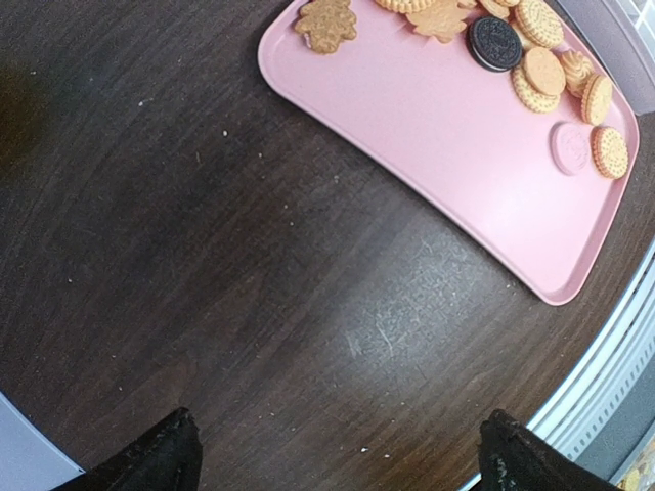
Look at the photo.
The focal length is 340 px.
- Find the depth of point 140,51.
Options: 18.0 cm | 6.1 cm | 10.5 cm
- 18.0 cm
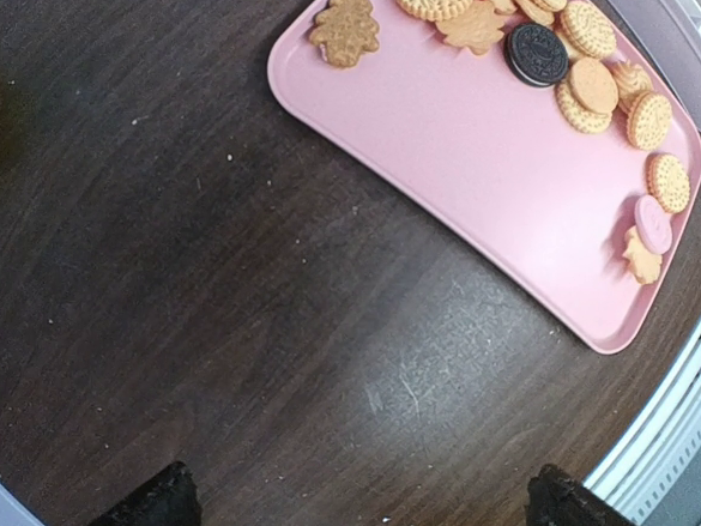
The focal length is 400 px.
- Find the depth of point 338,274.
Options: 60.7 cm | 36.8 cm | 22.3 cm | 100.0 cm
- 22.3 cm
